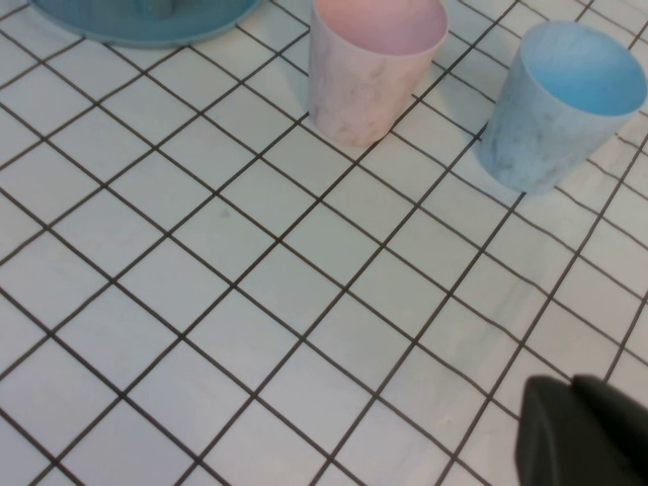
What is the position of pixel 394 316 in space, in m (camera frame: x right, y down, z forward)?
(0.041, 0.034, 0.345)

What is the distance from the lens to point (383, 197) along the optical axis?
38.7 cm

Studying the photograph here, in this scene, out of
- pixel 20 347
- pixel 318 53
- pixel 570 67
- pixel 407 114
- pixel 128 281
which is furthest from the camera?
pixel 407 114

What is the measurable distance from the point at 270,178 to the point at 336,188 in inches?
1.63

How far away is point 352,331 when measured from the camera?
0.336 m

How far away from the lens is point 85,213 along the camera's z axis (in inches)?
13.49

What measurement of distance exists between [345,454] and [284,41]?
0.290m

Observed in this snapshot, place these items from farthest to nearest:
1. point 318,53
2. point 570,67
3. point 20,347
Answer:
point 570,67 > point 318,53 > point 20,347

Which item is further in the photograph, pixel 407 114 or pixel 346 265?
pixel 407 114

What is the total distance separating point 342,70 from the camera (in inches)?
13.58

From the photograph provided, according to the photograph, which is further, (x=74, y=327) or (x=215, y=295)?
(x=215, y=295)

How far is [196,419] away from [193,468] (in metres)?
0.022

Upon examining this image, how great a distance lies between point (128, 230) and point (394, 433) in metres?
0.180

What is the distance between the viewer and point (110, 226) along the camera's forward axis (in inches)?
13.44

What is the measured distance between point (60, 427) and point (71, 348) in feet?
0.126

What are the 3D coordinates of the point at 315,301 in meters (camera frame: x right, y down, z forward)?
(-0.004, 0.025, 0.341)

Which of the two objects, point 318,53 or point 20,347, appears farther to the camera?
point 318,53

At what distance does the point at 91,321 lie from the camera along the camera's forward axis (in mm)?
312

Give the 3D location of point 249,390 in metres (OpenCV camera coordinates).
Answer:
(-0.036, 0.067, 0.309)

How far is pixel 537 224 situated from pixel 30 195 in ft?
1.001

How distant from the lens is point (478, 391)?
33.2cm

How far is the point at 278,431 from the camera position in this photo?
11.86 inches

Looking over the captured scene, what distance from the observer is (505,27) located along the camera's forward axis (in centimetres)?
49.7
